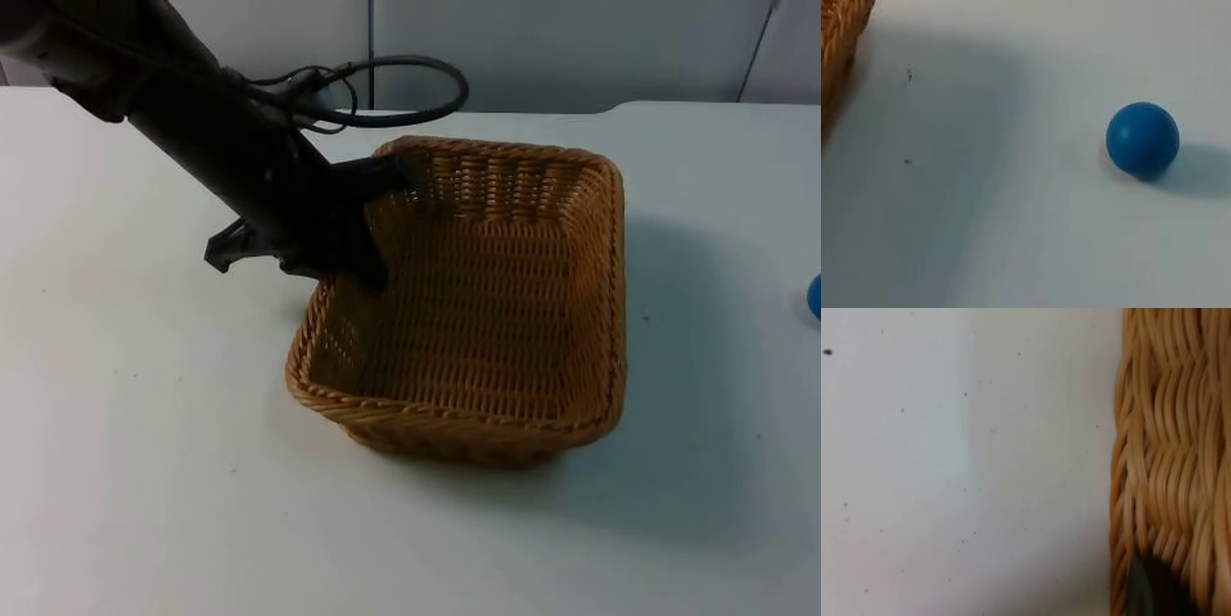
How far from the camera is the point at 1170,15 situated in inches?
24.00

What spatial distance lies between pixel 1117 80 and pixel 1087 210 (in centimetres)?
11.1

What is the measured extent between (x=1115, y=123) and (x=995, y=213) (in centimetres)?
8.5

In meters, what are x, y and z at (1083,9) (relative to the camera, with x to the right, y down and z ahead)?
(0.040, -0.100, 0.615)

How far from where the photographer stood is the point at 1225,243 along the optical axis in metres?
0.476

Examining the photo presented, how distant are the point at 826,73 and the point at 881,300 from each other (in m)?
0.131

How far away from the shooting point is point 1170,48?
1.924 feet

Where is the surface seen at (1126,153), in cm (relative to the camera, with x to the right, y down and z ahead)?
(5.6, 0.0, 48.8)

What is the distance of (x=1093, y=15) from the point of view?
2.002 ft

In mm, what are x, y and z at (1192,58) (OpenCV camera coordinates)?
(109, -63, 579)

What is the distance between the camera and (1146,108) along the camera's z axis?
1.618ft

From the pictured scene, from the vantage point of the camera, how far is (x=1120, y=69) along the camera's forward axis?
1.879 feet

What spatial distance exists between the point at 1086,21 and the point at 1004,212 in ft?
0.579

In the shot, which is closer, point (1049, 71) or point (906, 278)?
point (906, 278)

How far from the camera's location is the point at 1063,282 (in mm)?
459

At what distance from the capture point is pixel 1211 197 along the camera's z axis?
0.498m

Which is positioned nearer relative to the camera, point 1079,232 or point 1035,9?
point 1079,232

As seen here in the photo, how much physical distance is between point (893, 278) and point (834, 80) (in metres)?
0.130

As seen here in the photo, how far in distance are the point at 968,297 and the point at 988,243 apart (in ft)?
0.119

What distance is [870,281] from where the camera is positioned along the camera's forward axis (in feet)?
1.514

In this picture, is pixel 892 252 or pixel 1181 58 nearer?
pixel 892 252
